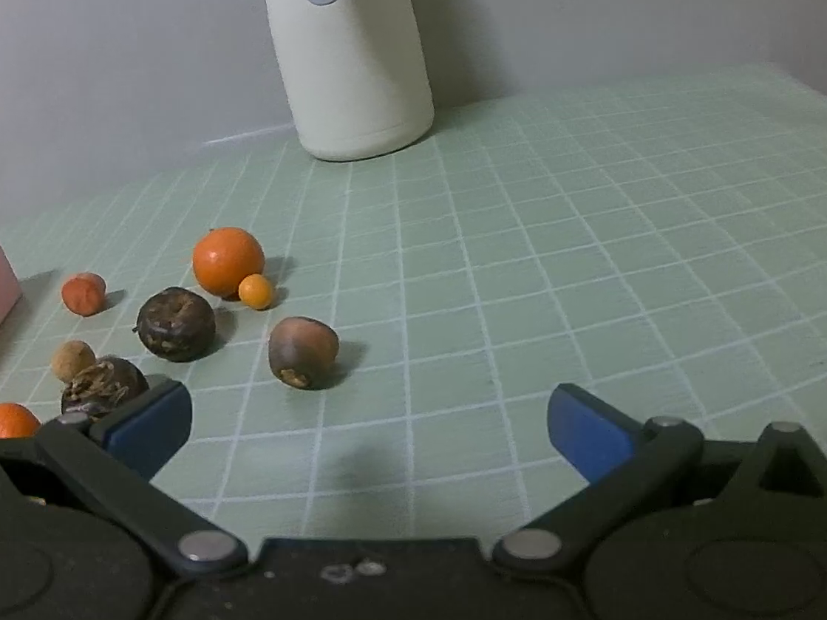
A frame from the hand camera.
### What's the grasp width for the orange at 227,253?
42 mm

### open gripper how much for the brownish fruit at 304,347?
30 mm

### How far does the white thermos jug lie from the point of view of this shot?
440 mm

### what is distance of the brownish fruit at 304,347 to the camera
231 mm

### Give me the depth of the orange at 227,253.
308 mm

